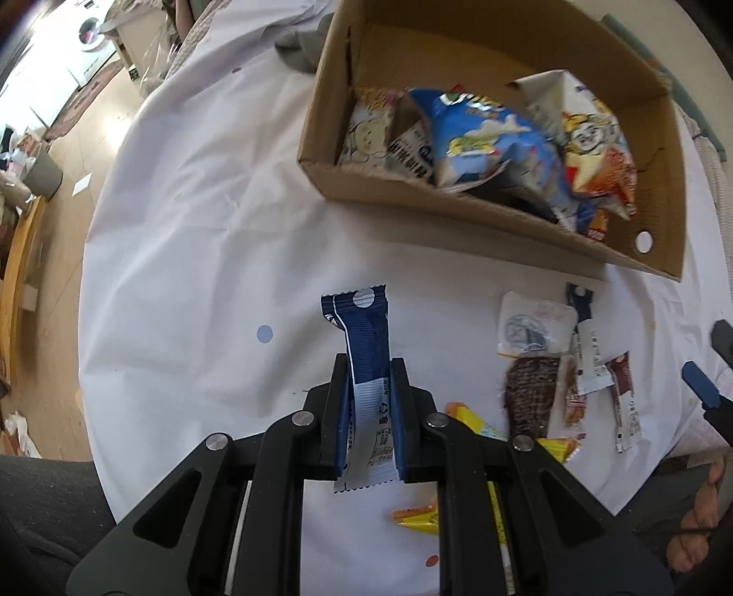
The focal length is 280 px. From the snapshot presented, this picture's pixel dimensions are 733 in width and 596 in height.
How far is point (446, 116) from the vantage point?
0.426 feet

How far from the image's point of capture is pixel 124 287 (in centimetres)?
14.3

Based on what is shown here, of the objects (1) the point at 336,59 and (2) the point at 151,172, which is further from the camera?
(2) the point at 151,172

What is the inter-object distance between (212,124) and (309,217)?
137 mm

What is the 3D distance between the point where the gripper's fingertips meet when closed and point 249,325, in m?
0.074

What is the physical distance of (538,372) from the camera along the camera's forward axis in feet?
0.538

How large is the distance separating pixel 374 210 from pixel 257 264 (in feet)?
0.271

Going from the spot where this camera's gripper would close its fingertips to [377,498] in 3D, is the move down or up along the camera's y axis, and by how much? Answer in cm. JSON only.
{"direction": "down", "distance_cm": 8.9}

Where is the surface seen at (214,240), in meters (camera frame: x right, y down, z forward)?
(-0.098, -0.034, 0.159)

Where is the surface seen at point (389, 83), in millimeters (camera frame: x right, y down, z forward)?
(16, -162, 174)

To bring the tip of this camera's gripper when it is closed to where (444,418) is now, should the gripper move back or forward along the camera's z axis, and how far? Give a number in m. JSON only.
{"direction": "back", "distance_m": 0.053}

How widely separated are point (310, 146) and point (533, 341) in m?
0.182

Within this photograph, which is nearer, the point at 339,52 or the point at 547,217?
the point at 339,52

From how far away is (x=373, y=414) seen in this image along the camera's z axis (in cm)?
10.2

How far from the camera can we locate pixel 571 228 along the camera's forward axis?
0.128 meters

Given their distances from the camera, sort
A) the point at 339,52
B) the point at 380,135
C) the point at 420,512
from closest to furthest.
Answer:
1. the point at 339,52
2. the point at 420,512
3. the point at 380,135

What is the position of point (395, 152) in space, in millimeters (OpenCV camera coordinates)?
(19, -95, 173)

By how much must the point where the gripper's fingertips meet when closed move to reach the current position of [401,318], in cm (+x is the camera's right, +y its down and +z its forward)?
(2.0, -2.0, 3.7)

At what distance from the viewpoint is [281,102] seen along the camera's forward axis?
194 mm

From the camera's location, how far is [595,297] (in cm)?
19.1

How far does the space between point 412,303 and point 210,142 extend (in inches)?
7.99

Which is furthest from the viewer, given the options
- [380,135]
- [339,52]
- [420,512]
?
[380,135]

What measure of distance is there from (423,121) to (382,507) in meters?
0.242

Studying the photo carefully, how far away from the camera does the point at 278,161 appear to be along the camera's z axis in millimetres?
185

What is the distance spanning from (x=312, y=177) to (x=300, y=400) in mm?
118

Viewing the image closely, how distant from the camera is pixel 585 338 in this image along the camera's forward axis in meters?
0.162

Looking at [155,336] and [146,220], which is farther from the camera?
[146,220]
